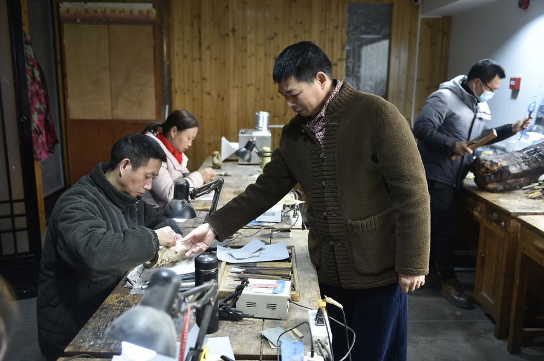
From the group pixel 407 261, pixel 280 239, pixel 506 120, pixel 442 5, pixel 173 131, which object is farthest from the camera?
pixel 442 5

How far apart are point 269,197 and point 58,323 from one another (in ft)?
3.17

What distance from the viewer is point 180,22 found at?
232 inches

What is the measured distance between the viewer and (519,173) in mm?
3271

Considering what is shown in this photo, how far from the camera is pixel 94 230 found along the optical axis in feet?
5.40

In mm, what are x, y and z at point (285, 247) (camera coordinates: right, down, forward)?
(62, 307, 2123)

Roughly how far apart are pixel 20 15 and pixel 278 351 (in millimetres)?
3224

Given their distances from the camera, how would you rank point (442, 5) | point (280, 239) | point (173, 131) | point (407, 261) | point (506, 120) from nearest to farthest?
point (407, 261) < point (280, 239) < point (173, 131) < point (506, 120) < point (442, 5)

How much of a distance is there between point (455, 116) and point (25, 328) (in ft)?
11.1

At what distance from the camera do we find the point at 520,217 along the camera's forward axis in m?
2.79

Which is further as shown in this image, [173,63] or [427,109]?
[173,63]

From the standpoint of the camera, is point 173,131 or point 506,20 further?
point 506,20

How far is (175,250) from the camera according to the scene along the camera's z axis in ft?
6.30

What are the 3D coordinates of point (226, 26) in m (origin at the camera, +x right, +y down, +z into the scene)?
(-0.58, -1.96, 5.94)

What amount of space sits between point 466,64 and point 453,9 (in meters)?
0.64

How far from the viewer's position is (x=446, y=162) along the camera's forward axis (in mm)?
3488

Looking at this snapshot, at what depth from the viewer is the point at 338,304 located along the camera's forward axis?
4.76 feet

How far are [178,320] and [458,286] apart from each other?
2.75 metres

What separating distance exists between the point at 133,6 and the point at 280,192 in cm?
468

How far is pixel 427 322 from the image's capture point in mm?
3289

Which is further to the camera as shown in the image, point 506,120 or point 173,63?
point 173,63

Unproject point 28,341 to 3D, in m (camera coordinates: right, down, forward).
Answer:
(-1.55, 1.02, 2.97)

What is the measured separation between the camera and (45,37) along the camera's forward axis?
564 cm
